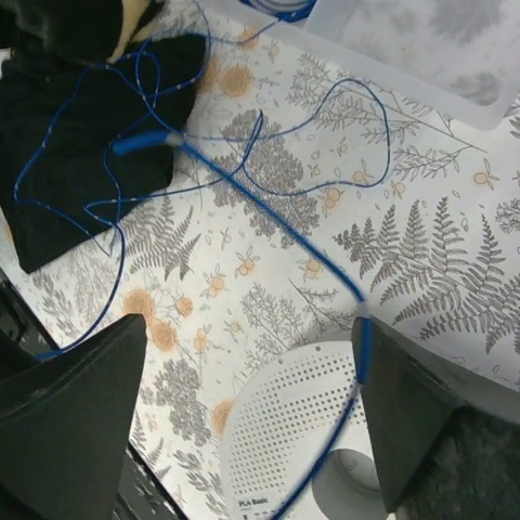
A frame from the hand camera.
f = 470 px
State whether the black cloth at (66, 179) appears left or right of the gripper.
Left.
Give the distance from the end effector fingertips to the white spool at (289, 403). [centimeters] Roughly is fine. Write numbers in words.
Twenty centimetres.
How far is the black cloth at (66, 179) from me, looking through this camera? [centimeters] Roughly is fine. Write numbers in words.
Forty-nine centimetres.
